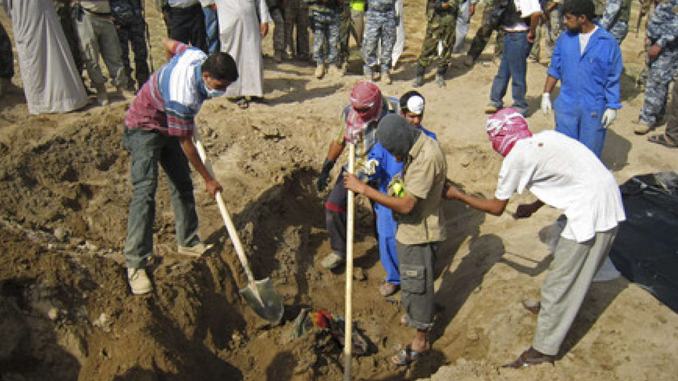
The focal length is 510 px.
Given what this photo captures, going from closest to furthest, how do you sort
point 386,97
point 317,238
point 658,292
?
point 658,292 < point 386,97 < point 317,238

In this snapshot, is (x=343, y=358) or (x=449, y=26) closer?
(x=343, y=358)

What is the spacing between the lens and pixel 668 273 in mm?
3879

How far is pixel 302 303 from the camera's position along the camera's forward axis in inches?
175

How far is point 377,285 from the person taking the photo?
187 inches

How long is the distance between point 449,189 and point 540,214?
1.71 m

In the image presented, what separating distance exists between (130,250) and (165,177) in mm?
1529

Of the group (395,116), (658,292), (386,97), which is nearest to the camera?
(395,116)

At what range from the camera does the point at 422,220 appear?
3.31 meters

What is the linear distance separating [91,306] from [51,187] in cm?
164

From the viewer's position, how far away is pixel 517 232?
4.49 metres

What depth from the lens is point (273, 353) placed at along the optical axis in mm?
3749

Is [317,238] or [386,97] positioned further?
[317,238]

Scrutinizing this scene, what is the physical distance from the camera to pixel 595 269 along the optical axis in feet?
9.80

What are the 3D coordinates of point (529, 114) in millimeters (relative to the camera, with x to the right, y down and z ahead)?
(2427, -966, 6517)

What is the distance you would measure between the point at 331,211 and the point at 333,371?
1.34 metres

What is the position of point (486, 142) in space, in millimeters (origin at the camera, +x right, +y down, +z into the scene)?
(1662, -547, 5766)

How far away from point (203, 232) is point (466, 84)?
4.74 meters

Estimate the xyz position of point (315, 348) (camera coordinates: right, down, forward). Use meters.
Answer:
(-0.17, 1.15, 3.73)

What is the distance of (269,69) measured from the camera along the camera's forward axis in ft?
26.9

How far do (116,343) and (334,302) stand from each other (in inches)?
73.7

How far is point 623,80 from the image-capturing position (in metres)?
8.84

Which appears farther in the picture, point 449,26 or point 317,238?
point 449,26
